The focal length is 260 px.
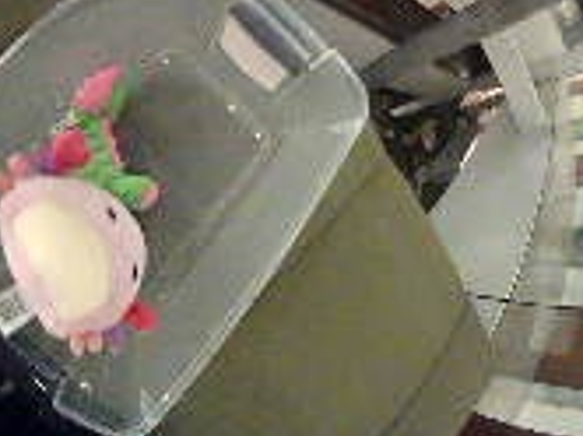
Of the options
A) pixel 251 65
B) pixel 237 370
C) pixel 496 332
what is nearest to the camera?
pixel 251 65

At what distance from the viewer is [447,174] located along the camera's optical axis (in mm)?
4505

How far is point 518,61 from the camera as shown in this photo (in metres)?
2.870

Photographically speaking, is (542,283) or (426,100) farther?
(426,100)

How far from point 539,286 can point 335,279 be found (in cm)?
275.2

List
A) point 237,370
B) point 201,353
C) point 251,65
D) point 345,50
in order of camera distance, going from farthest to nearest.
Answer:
point 345,50 → point 237,370 → point 251,65 → point 201,353

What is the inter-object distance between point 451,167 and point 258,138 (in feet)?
17.160

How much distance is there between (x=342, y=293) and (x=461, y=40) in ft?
15.787

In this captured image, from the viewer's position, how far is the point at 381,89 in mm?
5112

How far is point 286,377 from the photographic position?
0.467 meters

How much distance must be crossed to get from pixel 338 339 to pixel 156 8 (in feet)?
2.040

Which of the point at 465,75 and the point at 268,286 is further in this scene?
the point at 465,75

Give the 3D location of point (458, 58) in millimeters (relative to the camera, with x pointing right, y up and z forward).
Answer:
(3522, 3202, 4190)

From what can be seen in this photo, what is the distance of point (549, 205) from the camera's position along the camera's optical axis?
2382 millimetres

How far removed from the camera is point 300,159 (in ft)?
1.075

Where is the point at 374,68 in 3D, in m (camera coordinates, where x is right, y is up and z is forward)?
(1.707, 3.039, 4.710)

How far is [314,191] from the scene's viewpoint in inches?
10.14

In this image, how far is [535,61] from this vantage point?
135.12 inches

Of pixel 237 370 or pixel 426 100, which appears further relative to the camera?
pixel 426 100

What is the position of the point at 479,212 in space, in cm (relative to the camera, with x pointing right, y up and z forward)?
(248.9, -4.1, 305.3)

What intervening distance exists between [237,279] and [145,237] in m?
0.182

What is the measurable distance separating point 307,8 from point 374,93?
7.921ft

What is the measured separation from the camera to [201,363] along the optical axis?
0.720ft
